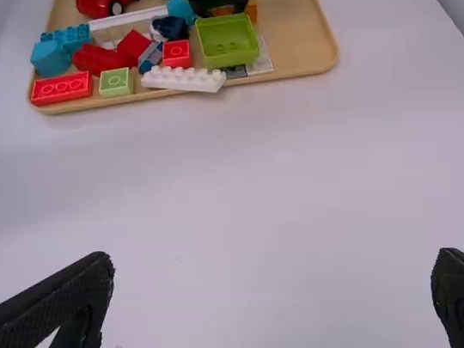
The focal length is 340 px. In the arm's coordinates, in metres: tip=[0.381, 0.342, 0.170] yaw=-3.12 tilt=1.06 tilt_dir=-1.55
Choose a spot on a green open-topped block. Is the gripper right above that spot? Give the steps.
Green open-topped block: at (228, 40)
Going straight down, the gripper lands at: (277, 339)
Offset right in the picture: about -0.056 m
Offset up in the picture: about 0.312 m
Picture right, in the arm's axes = (cos(yaw), sin(yaw)) = (cos(-3.12), sin(-3.12)) = (-1.000, -0.022)
Picture up, in the arm's axes = (-sin(yaw), cos(yaw)) = (0.022, -1.000)
Move = offset right * picture right + offset up * picture up = -0.056 * (-1.000, -0.022) + 0.312 * (0.022, -1.000) = (0.063, -0.311) m
Goal = tip + move = (0.381, 0.342) + (0.063, -0.311) = (0.444, 0.031) m
Length of the move = sqrt(0.063^2 + (-0.311)^2) = 0.317 m
Lined up (within 0.02 m)? 0.317 >= 0.02, so no
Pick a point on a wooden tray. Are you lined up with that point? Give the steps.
Wooden tray: at (293, 26)
Going straight down, the gripper lands at: (277, 339)
Offset right in the picture: about 0.024 m
Offset up in the picture: about 0.378 m
Picture right, in the arm's axes = (cos(yaw), sin(yaw)) = (cos(-3.12), sin(-3.12)) = (-1.000, -0.022)
Picture up, in the arm's axes = (-sin(yaw), cos(yaw)) = (0.022, -1.000)
Move = offset right * picture right + offset up * picture up = 0.024 * (-1.000, -0.022) + 0.378 * (0.022, -1.000) = (-0.016, -0.379) m
Goal = tip + move = (0.381, 0.342) + (-0.016, -0.379) = (0.365, -0.037) m
Length of the move = sqrt((-0.016)^2 + (-0.379)^2) = 0.379 m
Lined up (within 0.02 m)? 0.379 >= 0.02, so no
